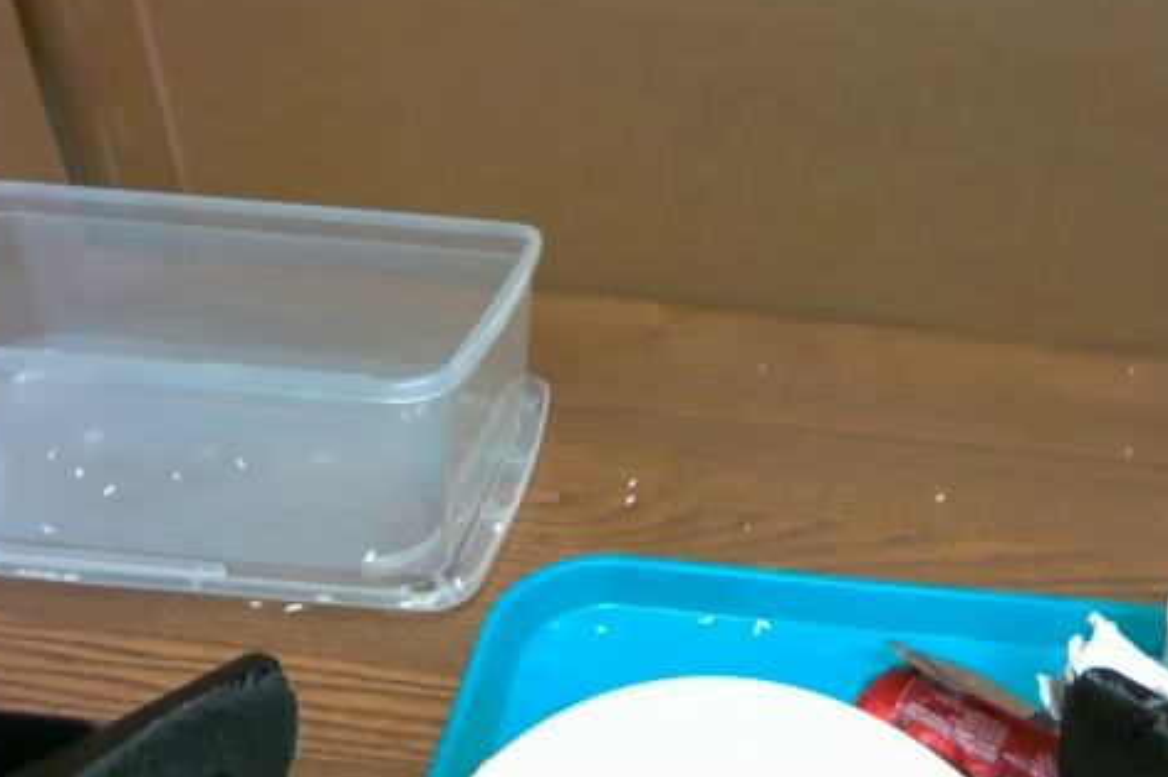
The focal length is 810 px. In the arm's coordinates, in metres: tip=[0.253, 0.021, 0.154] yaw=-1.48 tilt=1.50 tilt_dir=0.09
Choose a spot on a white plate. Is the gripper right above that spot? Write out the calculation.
White plate: pixel (741, 760)
Where the gripper would land: below the image
Offset right in the image ~ 0.033 m
Offset up in the image ~ 0.104 m
Image right, in the arm's axes = (cos(yaw), sin(yaw)) = (cos(-1.48), sin(-1.48)) = (0.091, -0.996)
Image up, in the arm's axes = (-sin(yaw), cos(yaw)) = (0.996, 0.091)
Move = offset right * image right + offset up * image up = 0.033 * (0.091, -0.996) + 0.104 * (0.996, 0.091) = (0.107, -0.023) m
New position = tip + move = (0.253, 0.021) + (0.107, -0.023) = (0.360, -0.002) m
Length of the move = sqrt(0.107**2 + (-0.023)**2) = 0.109 m
Lined up (within 0.02 m)? 0.109 >= 0.02, so no
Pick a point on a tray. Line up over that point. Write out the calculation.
Tray: pixel (614, 622)
Where the gripper would land: below the image
Offset right in the image ~ -0.014 m
Offset up in the image ~ 0.177 m
Image right, in the arm's axes = (cos(yaw), sin(yaw)) = (cos(-1.48), sin(-1.48)) = (0.091, -0.996)
Image up, in the arm's axes = (-sin(yaw), cos(yaw)) = (0.996, 0.091)
Move = offset right * image right + offset up * image up = -0.014 * (0.091, -0.996) + 0.177 * (0.996, 0.091) = (0.175, 0.030) m
New position = tip + move = (0.253, 0.021) + (0.175, 0.030) = (0.428, 0.051) m
Length of the move = sqrt(0.175**2 + 0.030**2) = 0.178 m
Lined up already (within 0.02 m)? 0.178 >= 0.02, so no
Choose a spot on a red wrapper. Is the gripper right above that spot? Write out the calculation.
Red wrapper: pixel (978, 736)
Where the gripper would land: below the image
Offset right in the image ~ 0.115 m
Offset up in the image ~ 0.119 m
Image right, in the arm's axes = (cos(yaw), sin(yaw)) = (cos(-1.48), sin(-1.48)) = (0.091, -0.996)
Image up, in the arm's axes = (-sin(yaw), cos(yaw)) = (0.996, 0.091)
Move = offset right * image right + offset up * image up = 0.115 * (0.091, -0.996) + 0.119 * (0.996, 0.091) = (0.129, -0.104) m
New position = tip + move = (0.253, 0.021) + (0.129, -0.104) = (0.382, -0.083) m
Length of the move = sqrt(0.129**2 + (-0.104)**2) = 0.166 m
Lined up (within 0.02 m)? 0.166 >= 0.02, so no
